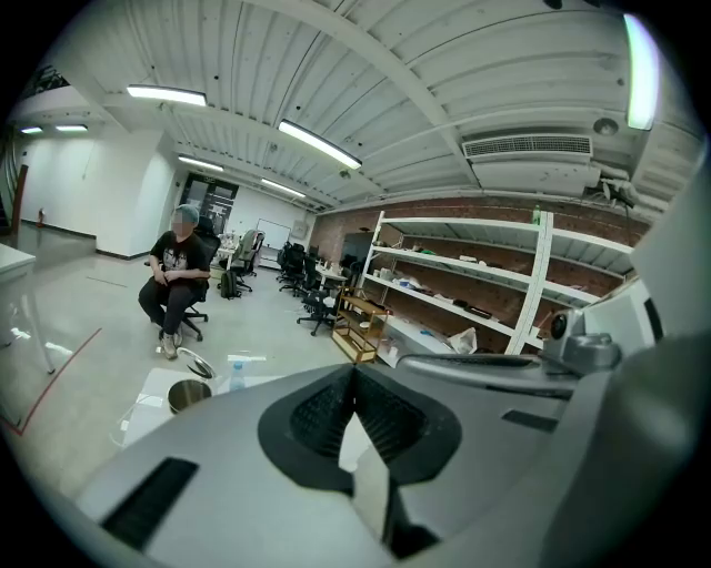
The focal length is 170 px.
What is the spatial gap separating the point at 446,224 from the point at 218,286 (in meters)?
3.612

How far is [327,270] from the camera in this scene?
4.049m

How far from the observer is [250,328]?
1802 mm

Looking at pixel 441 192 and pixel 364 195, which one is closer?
pixel 441 192

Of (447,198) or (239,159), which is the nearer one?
(447,198)

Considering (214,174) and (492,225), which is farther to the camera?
(214,174)

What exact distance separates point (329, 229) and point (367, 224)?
1.786 meters

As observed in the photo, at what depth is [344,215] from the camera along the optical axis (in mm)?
4397

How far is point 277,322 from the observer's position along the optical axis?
222.9 centimetres

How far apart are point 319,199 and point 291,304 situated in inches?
124.08

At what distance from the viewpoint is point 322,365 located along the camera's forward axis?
163.3 cm

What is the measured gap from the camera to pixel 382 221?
2.277m

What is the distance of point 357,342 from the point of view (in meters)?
2.246

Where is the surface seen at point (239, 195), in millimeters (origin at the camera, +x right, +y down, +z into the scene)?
(-3374, -2611, 4021)

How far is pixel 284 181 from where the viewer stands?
382.8 centimetres

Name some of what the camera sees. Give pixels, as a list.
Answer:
- kettle (190, 394)

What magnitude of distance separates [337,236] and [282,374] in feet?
12.615

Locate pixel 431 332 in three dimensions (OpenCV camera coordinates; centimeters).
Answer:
(95.3, 59.4, 192.5)
